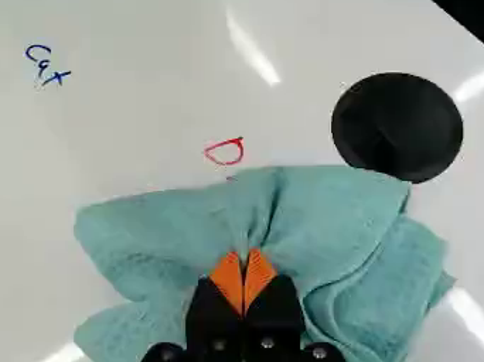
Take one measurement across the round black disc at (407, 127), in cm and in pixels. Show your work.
True span ≈ 9.0 cm
Endpoints: (334, 107), (462, 142)
Span in pixels = √((462 - 334)² + (142 - 107)²) = 133 px
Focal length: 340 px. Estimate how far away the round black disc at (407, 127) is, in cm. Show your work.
Distance = focal length · true span / span in pixels = 340 · 9.0 / 133 = 23.0 cm
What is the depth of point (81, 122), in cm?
27.7
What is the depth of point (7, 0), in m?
0.326
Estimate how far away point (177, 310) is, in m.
0.194
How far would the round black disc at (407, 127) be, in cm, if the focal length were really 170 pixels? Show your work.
Distance = focal length · true span / span in pixels = 170 · 9.0 / 133 = 11.5 cm
